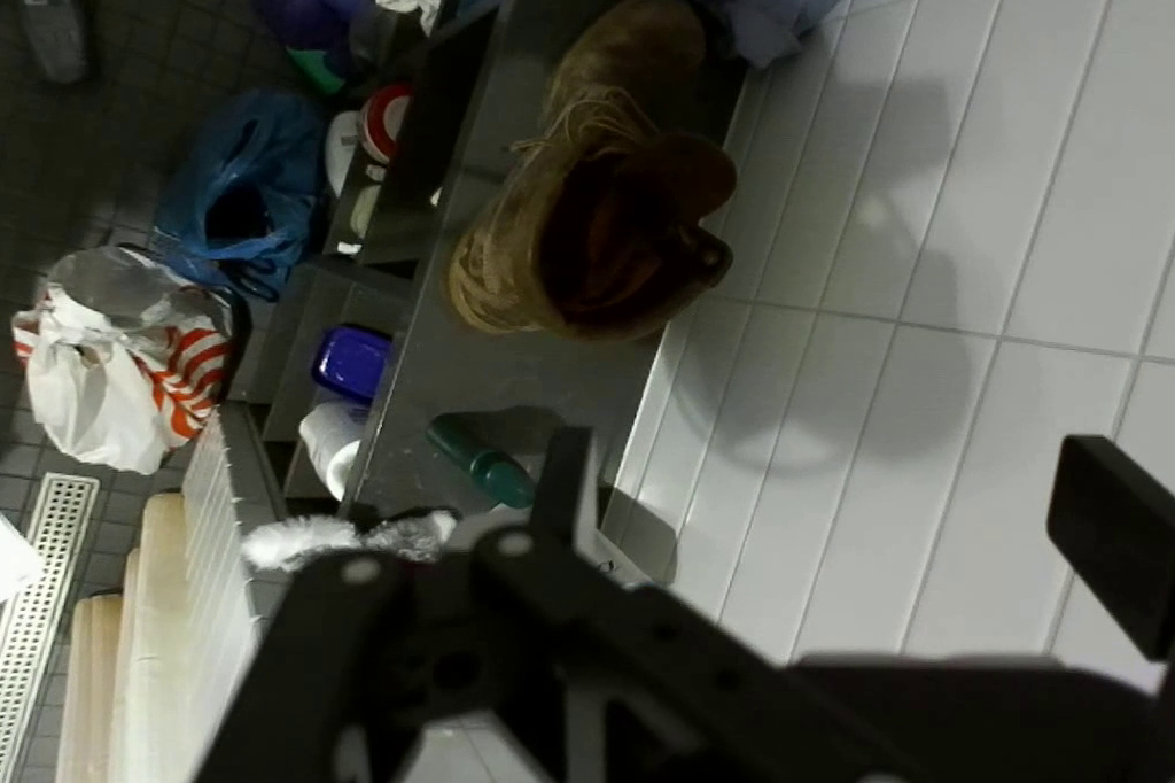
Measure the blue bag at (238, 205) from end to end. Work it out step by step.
Actual span ≈ 32.0 cm
Edges: (215, 284), (273, 89)
Span in the image = √((273 − 215)² + (284 − 89)²) = 203 px
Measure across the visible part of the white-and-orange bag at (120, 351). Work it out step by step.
Actual span ≈ 29.1 cm
Edges: (64, 451), (167, 269)
Span in the image = √((167 − 64)² + (451 − 269)²) = 209 px
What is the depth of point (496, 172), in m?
0.623
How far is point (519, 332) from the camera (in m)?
0.589
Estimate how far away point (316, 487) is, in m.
0.881
